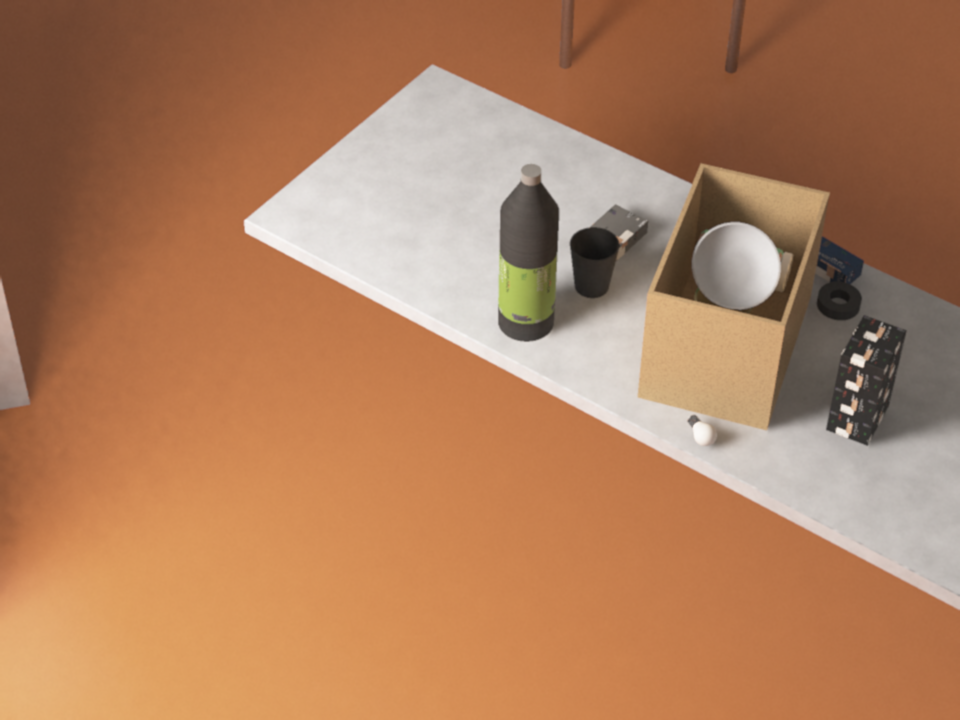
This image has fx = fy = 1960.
From where the picture was taken, the bowl at (736, 265) is about 2.92 m away.
Going straight from the bowl at (736, 265) to the bottle at (528, 259) covers 0.31 m.
The bottle at (528, 259) has a depth from the camera of 2.91 m.
